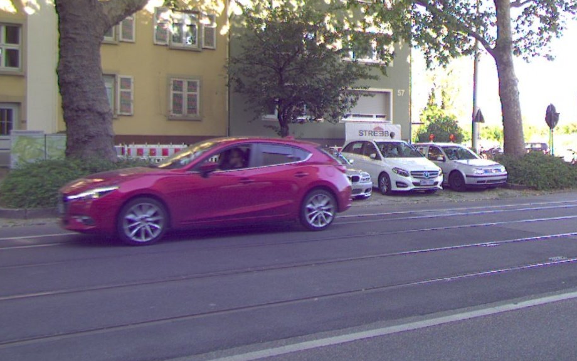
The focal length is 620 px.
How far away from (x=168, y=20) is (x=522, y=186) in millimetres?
16793

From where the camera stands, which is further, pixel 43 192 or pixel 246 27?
pixel 246 27

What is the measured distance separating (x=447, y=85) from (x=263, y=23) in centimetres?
4087

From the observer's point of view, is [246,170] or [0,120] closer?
[246,170]

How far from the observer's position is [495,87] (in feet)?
71.2

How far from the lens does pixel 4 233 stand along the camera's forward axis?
9.73 meters

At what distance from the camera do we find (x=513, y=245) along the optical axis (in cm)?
782

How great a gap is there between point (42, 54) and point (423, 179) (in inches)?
636

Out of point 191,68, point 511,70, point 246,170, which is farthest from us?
point 191,68

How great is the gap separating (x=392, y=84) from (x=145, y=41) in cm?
1237

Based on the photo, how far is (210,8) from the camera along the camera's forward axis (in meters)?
28.0

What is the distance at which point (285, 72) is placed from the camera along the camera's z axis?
24.3 meters

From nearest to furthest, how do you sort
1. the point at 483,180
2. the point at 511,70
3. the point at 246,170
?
the point at 246,170 → the point at 483,180 → the point at 511,70

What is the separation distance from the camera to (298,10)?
27.2 metres

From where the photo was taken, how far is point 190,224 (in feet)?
33.5

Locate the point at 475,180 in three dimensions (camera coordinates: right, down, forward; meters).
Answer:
(5.74, 0.02, 18.39)

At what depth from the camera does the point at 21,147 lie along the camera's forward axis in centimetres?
1680

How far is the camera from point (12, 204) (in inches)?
515

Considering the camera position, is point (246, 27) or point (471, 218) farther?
point (246, 27)

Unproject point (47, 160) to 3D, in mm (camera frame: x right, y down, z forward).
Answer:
(-5249, -468, 14662)

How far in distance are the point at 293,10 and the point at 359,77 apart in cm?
465

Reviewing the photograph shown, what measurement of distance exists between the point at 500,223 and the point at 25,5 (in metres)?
21.4

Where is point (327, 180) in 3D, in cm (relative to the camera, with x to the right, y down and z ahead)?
(64, 0, 1000)
